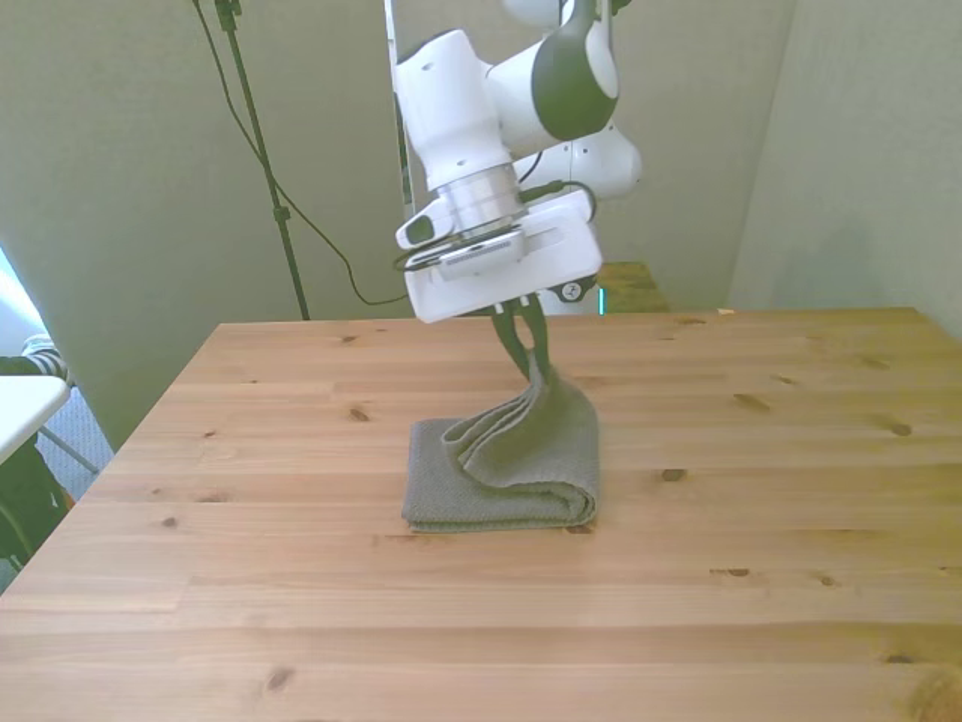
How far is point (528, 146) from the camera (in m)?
0.606
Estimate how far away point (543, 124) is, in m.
0.571
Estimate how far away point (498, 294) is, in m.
0.603
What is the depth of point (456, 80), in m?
0.528
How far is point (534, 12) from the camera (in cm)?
70.4
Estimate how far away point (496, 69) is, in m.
0.588
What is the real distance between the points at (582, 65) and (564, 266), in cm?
18.0
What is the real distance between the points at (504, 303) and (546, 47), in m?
0.241
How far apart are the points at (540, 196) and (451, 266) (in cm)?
11.3
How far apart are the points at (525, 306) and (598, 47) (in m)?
0.249
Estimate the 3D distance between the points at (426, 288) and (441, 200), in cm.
9.4
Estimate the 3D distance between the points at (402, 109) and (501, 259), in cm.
16.8
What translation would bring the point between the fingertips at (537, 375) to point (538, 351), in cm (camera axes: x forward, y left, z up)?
-2.1, 0.0, 2.6
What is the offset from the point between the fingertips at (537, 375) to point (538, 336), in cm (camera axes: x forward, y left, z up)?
-2.6, 0.1, 4.1
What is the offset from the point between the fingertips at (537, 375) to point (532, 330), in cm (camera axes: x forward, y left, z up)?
-2.7, 0.7, 4.8
